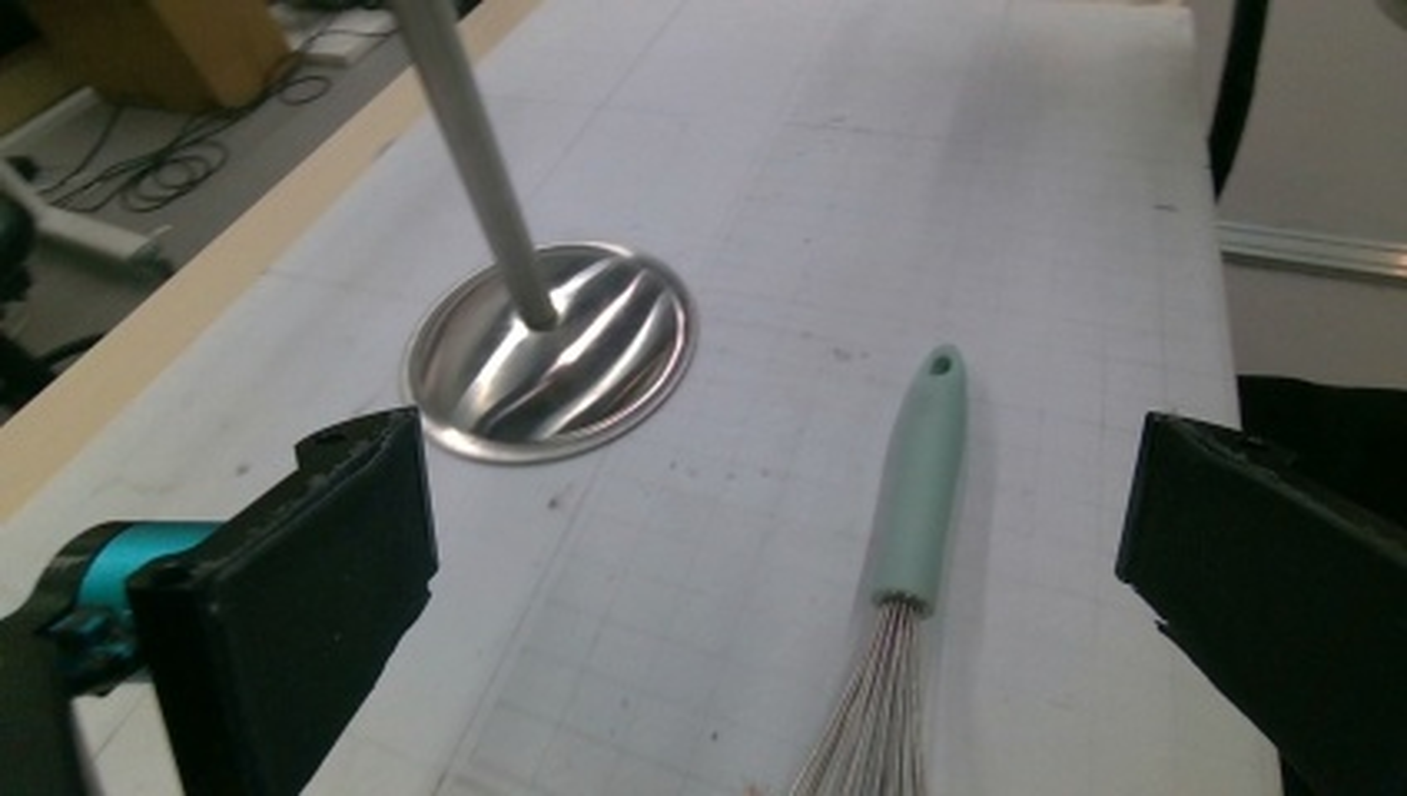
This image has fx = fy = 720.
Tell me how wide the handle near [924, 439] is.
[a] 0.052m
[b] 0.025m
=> b
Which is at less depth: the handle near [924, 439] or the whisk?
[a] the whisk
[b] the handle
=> a
